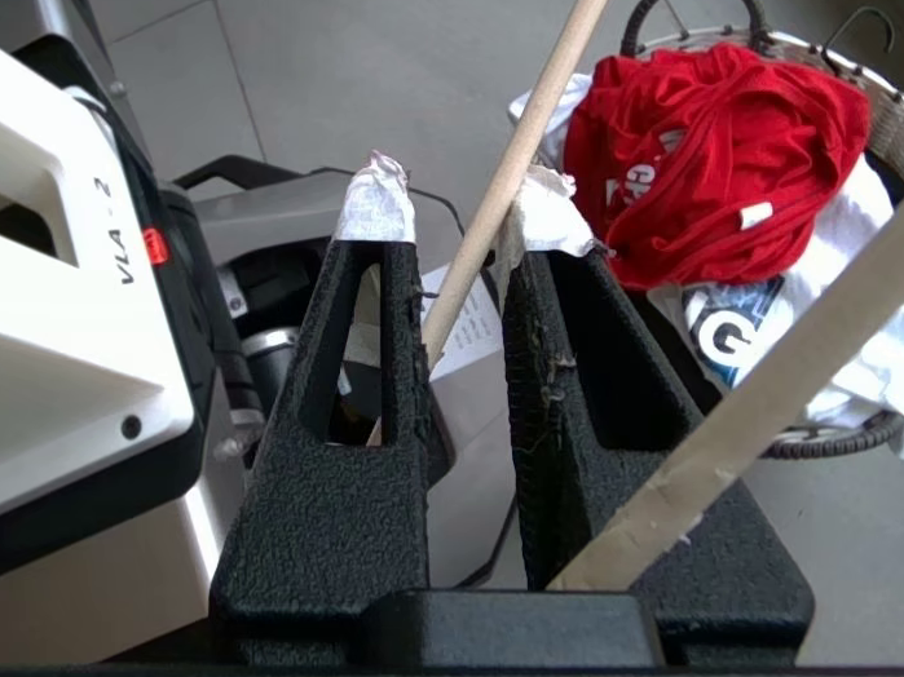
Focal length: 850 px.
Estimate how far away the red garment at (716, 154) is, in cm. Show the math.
True size ≈ 19.8 cm
Edges: (711, 49), (724, 282)
Size in the image = √((724 - 711)² + (282 - 49)²) = 233 px
Distance from the camera = focal length · true size / size in the image = 850 · 19.8 / 233 = 72.2 cm
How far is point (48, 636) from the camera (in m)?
0.384
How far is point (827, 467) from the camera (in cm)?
98.5
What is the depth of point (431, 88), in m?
1.256
